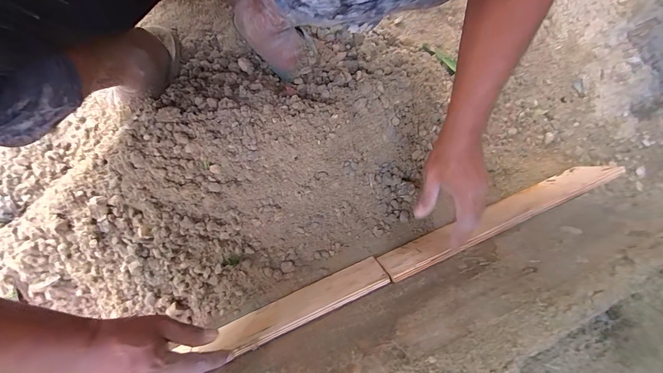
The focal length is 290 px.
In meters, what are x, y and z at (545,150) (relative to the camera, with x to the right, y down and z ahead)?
(0.443, -0.075, 0.606)

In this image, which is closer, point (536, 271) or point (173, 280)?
point (536, 271)

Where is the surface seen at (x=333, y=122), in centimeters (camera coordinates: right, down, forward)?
(0.4, -9.9, 45.3)

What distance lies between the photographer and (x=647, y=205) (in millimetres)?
422

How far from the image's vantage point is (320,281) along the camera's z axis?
0.528 m

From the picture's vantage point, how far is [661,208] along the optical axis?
15.89 inches

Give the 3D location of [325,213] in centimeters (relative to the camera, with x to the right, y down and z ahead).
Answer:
(-1.1, 4.8, 51.8)

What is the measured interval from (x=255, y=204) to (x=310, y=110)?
182 mm

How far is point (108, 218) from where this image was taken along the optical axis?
18.04 inches

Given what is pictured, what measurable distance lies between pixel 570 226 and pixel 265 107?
0.485 m

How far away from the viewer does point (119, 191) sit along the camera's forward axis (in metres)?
0.451

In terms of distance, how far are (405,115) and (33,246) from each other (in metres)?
0.649

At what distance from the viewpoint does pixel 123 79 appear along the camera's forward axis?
1.476 feet

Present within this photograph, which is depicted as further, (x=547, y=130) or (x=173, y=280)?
(x=547, y=130)

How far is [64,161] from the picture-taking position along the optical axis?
546 mm

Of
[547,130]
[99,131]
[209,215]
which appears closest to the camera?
[209,215]

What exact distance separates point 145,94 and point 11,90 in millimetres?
277

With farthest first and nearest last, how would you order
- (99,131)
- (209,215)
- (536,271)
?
(99,131), (209,215), (536,271)

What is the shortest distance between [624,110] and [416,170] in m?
0.456

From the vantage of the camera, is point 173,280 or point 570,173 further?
point 570,173

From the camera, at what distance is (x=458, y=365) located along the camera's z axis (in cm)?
30.2

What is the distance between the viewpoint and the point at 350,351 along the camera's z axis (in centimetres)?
36.1

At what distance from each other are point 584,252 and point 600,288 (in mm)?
58
